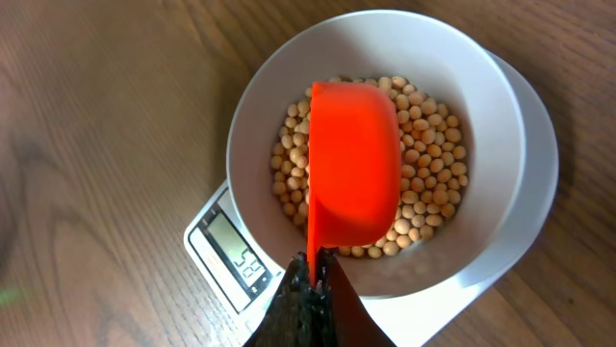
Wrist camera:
[INFO] measured depth of point x=285, y=115: 168 mm.
[INFO] measured distance point x=285, y=115 to point x=416, y=168: 73 mm.
[INFO] point x=506, y=291 observed depth: 171 mm.
[INFO] camera-to-point x=560, y=188 distance: 171 mm.
[INFO] point x=322, y=303-to-point x=387, y=211 depth gap: 21 mm.
